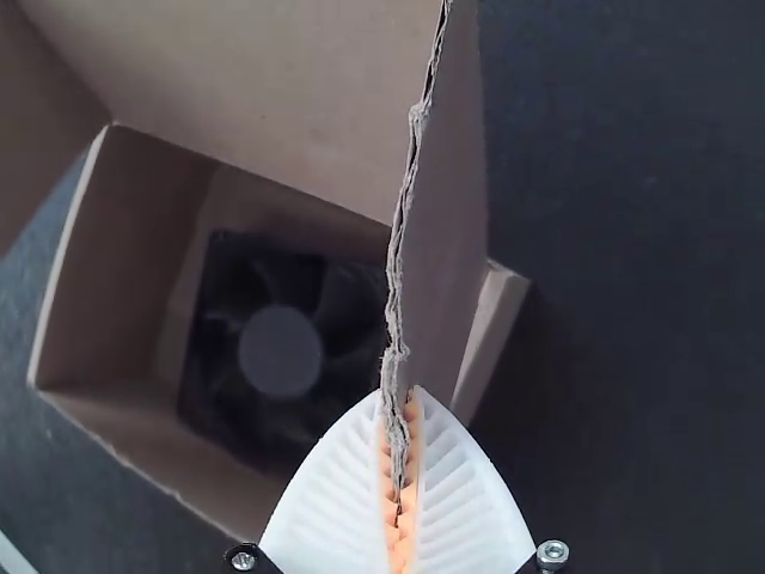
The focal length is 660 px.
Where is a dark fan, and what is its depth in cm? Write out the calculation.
Position in the image: (288, 340)
Edge pixels: (262, 468), (305, 253)
Span in the image = √((305 − 262)² + (468 − 253)²) = 219 px
Physical span ≈ 10.1 cm
Distance from the camera = focal length × physical span ÷ span in the image = 660 × 10.1 ÷ 219 = 30.4 cm
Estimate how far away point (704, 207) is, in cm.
25.9
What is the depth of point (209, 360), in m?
0.30
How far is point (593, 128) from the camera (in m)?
0.27
